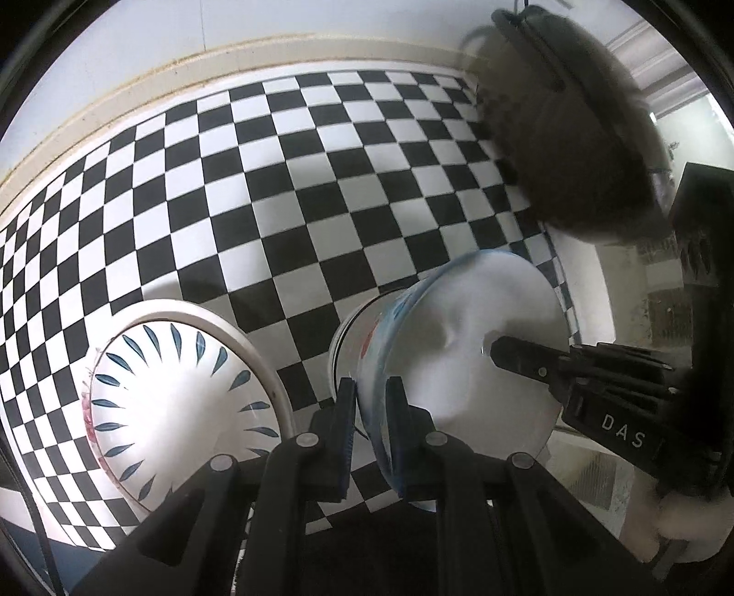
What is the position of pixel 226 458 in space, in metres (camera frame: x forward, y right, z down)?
(0.063, -0.040, 0.041)

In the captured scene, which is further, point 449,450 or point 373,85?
point 373,85

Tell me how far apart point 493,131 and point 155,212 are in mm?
418

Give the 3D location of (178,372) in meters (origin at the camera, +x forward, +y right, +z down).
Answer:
(0.184, -0.154, 0.049)

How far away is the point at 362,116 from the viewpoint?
0.899ft

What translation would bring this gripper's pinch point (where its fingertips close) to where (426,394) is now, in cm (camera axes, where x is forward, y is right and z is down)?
(3.3, 3.5, 1.5)

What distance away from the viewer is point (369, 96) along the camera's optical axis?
0.920 ft

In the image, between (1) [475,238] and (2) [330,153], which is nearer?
(2) [330,153]

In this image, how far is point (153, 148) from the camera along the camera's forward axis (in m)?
0.204

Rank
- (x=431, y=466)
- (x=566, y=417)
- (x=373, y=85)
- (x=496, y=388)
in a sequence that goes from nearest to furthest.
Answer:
(x=431, y=466), (x=566, y=417), (x=496, y=388), (x=373, y=85)

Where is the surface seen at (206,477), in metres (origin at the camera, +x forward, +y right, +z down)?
(0.055, -0.043, 0.043)

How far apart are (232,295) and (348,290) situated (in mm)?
103

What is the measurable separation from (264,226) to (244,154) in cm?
9.0

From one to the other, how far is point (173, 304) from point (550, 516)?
232 millimetres

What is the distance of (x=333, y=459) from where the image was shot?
7.1 centimetres

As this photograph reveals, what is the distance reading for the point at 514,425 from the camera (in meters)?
0.155

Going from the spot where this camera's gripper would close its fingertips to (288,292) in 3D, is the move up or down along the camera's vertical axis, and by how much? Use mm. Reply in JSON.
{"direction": "up", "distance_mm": 52}

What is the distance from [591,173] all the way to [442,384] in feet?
0.861

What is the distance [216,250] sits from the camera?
8.67 inches

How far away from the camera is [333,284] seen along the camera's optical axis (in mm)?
246

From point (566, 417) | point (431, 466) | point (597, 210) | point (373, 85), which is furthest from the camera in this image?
point (373, 85)

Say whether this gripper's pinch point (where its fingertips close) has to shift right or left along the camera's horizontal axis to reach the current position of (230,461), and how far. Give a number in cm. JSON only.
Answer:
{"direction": "left", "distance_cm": 3.8}

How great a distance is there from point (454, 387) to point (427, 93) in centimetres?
39.0

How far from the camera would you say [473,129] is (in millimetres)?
320

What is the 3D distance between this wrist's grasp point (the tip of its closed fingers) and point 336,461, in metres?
0.061

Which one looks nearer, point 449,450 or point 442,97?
point 449,450

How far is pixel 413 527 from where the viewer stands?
242 mm
